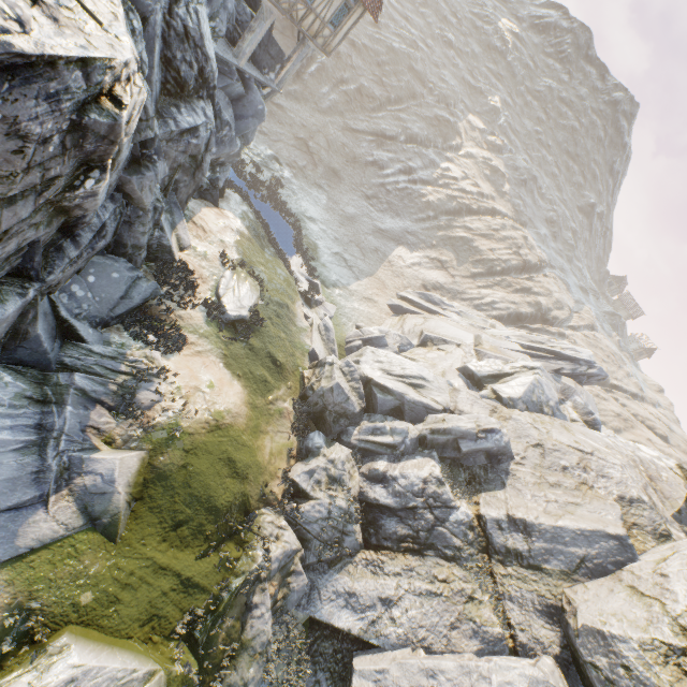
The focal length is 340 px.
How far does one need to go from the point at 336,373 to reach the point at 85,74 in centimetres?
1420

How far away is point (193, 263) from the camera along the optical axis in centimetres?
1492

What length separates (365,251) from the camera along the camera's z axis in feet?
109

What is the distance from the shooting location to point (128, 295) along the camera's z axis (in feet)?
36.2

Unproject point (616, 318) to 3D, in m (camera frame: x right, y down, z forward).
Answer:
(51.89, -4.79, 65.25)

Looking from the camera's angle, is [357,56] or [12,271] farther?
[357,56]

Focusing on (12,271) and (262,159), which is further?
(262,159)

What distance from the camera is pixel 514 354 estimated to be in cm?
2662

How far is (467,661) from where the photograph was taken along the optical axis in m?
10.3

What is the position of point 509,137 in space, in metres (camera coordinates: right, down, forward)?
(30.79, -38.17, 63.78)

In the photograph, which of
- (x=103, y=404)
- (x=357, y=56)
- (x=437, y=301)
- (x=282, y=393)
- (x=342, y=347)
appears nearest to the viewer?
(x=103, y=404)

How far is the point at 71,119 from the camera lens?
15.7ft

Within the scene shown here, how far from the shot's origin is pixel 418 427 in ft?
57.9

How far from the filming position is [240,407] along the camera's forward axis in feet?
43.7

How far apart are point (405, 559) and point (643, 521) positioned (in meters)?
10.1

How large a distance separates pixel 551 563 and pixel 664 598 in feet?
10.6

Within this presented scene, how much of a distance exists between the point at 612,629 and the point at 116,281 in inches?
685

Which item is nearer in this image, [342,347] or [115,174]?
[115,174]

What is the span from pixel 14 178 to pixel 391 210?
37.2m

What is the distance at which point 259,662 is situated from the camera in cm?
995

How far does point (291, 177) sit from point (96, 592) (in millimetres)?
30642

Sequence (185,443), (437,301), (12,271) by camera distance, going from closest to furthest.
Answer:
(12,271)
(185,443)
(437,301)

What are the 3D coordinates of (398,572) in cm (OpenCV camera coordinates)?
(209, 866, 1298)
